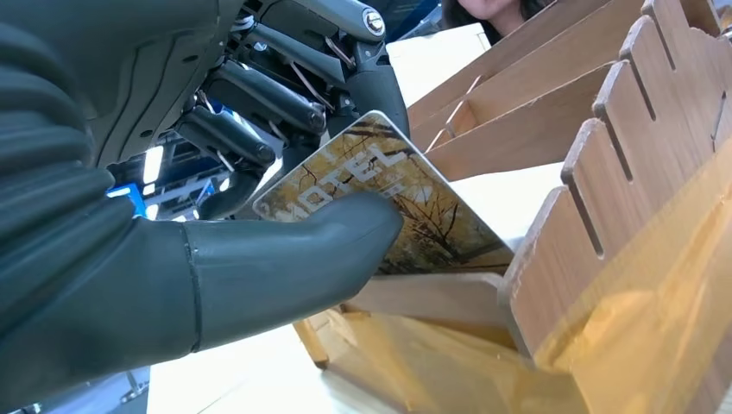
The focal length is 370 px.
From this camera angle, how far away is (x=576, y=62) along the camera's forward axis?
6.59 inches
